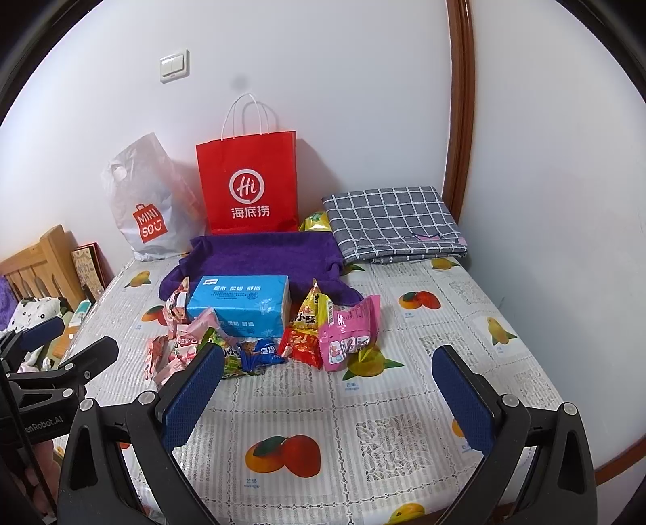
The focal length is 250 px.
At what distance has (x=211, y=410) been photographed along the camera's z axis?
25.4cm

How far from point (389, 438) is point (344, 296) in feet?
0.809

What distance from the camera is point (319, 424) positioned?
0.252m

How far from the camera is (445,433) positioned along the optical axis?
0.750 ft

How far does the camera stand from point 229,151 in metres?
0.473

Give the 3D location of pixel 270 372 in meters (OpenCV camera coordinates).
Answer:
(-0.079, 0.132, 0.313)

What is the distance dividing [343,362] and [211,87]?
70.5cm

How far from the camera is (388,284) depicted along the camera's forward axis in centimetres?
48.2

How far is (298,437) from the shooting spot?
23.6 cm

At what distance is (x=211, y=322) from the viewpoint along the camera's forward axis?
1.046ft

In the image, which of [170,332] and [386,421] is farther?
[170,332]

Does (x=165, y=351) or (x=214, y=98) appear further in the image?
(x=214, y=98)

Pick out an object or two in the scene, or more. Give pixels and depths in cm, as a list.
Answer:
- barcode [330,313]: 33.0 cm

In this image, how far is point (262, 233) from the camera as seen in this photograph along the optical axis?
23.02 inches

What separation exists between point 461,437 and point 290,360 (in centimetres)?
25.4

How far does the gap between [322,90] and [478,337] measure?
65.5cm

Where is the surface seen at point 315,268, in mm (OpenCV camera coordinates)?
(-28, -14, 520)

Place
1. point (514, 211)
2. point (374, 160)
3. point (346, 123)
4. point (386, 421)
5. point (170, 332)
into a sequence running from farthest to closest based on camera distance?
point (374, 160) > point (346, 123) > point (514, 211) > point (170, 332) > point (386, 421)
